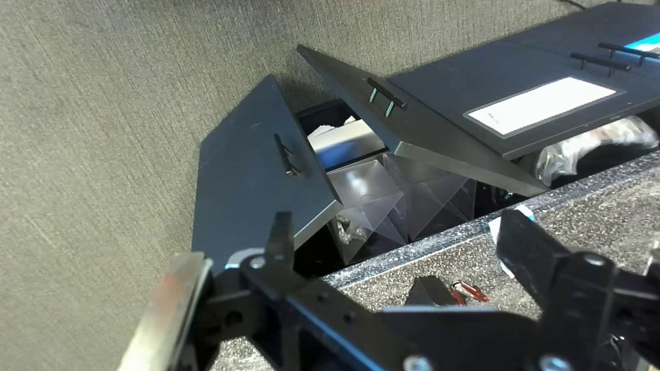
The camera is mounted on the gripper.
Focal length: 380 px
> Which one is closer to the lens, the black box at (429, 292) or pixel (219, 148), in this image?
the black box at (429, 292)
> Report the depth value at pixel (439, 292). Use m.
0.550 meters
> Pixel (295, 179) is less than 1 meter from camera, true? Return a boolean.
true
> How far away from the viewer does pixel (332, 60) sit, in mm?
1057 millimeters
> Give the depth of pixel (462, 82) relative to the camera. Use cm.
106.8 centimeters
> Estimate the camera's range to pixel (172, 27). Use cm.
107.8 centimeters
